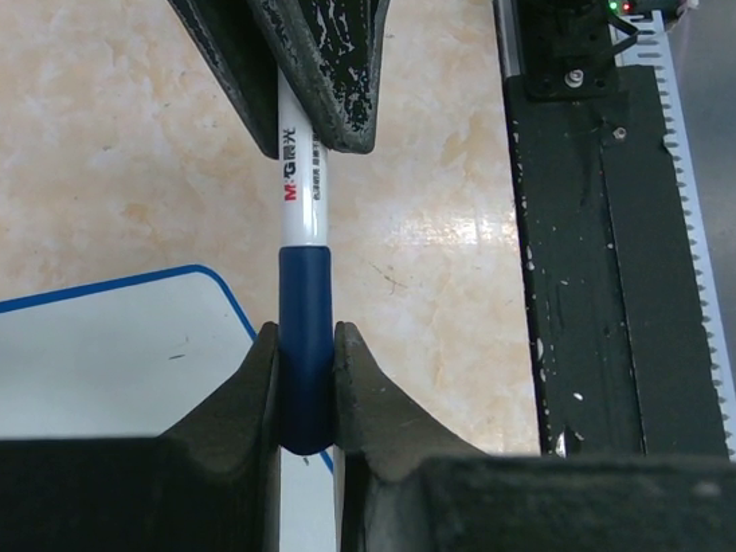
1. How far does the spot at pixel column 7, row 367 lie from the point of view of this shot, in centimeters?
Approx. 24.1 cm.
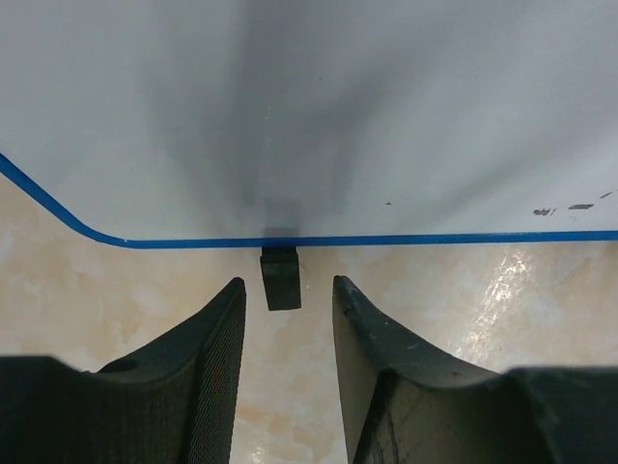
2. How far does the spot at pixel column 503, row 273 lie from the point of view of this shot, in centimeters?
Approx. 17.7 cm.
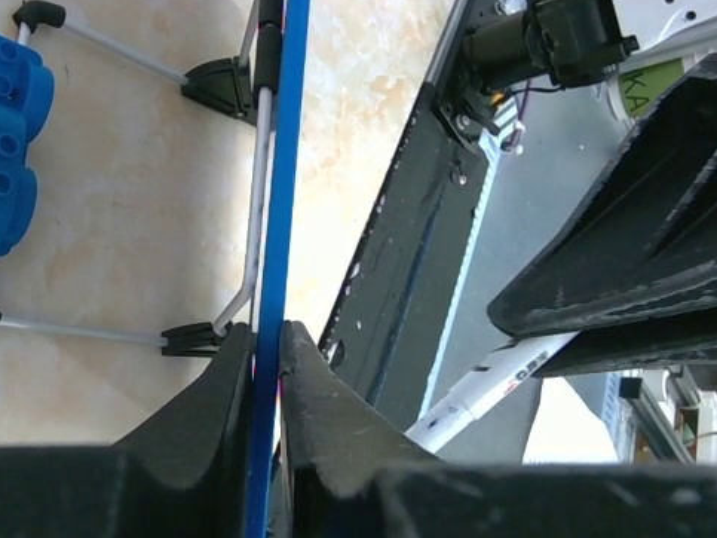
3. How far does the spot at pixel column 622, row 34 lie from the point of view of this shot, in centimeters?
Approx. 52.7 cm.
